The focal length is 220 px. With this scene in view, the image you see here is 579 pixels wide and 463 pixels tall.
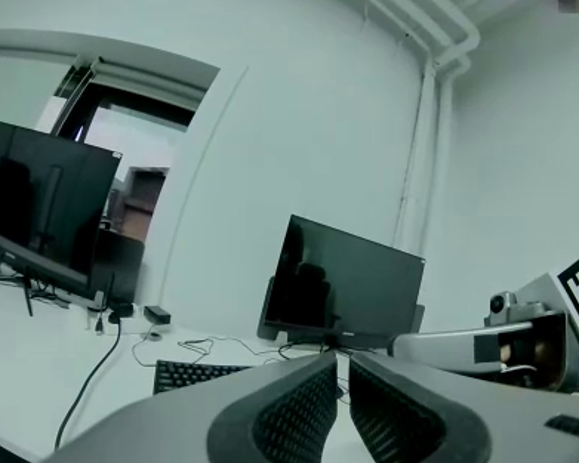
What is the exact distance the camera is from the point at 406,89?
1228 millimetres

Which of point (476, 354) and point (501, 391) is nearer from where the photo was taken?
point (501, 391)

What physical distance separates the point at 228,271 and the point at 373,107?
1151 mm

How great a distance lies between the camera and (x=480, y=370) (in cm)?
10.2

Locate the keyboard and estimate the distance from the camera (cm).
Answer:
[200, 374], 44.1 cm

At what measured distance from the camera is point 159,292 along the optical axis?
2.588 ft

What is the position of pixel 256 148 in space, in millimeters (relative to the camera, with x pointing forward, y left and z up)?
(942, 145, 351)

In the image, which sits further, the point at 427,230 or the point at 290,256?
the point at 427,230

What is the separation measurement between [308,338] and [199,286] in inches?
18.34

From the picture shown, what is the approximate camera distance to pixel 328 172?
102.9 cm

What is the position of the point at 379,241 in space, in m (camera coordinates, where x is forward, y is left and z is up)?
(1.089, -0.463, -0.053)

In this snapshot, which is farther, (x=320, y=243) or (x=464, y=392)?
(x=320, y=243)

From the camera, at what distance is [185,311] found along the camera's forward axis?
2.711 feet

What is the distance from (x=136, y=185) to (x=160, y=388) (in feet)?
3.332

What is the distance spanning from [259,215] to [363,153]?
2.059 feet

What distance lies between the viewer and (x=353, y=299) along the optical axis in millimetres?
765

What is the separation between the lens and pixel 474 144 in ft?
3.366

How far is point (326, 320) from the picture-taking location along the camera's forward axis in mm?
735
